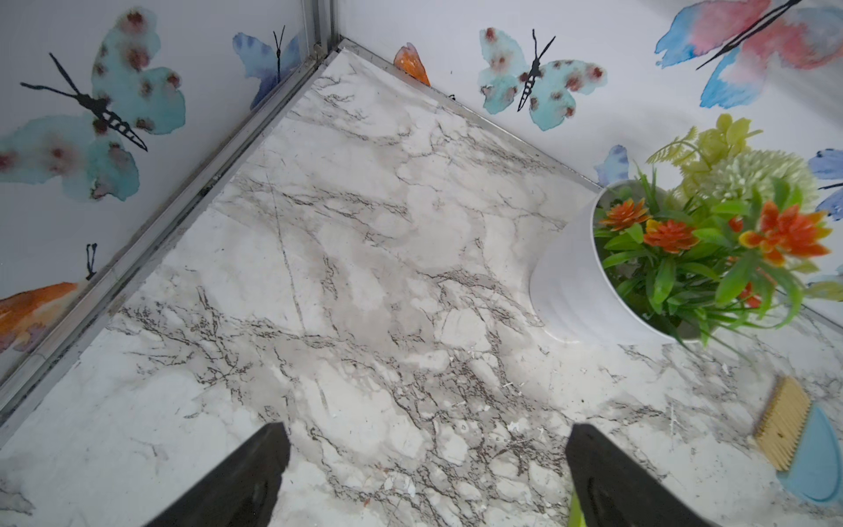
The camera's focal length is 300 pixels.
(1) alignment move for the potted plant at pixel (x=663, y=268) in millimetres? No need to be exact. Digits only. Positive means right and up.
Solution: [+153, +2]
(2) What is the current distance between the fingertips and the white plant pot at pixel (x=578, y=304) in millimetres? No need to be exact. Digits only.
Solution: 196
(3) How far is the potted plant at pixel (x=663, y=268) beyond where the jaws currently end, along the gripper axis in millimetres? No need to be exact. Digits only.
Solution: 108
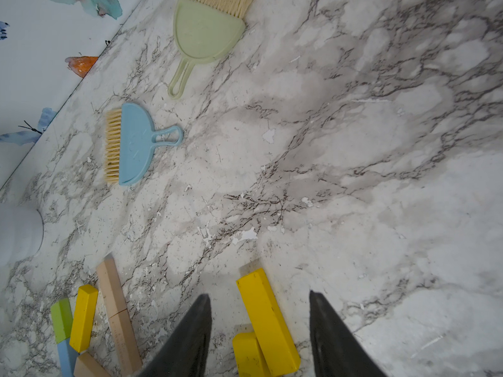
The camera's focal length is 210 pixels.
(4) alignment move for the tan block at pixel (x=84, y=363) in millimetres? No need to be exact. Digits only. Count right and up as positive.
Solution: [-268, -290]
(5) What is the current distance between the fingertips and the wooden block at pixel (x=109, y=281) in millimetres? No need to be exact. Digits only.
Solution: 320
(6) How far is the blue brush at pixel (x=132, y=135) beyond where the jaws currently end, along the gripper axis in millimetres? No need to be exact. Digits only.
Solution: 259
